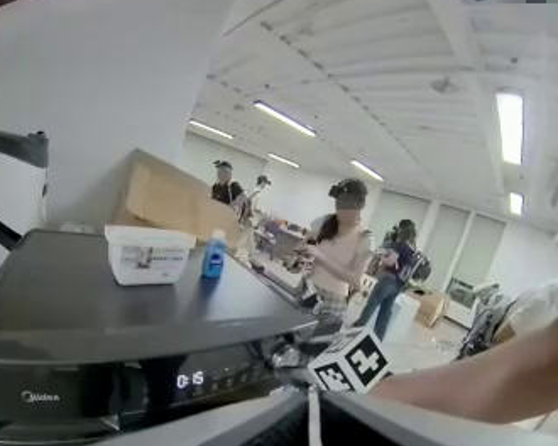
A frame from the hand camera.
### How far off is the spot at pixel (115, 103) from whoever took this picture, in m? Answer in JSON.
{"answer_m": 1.351}

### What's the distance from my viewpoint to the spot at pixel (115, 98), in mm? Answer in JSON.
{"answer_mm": 1342}

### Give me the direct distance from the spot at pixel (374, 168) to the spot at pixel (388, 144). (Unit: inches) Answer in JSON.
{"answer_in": 45.3}

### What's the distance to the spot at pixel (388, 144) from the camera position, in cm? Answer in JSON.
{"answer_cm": 406.4}

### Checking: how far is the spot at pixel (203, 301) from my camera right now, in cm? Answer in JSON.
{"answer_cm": 47.3}

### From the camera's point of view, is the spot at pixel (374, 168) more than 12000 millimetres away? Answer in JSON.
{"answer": false}

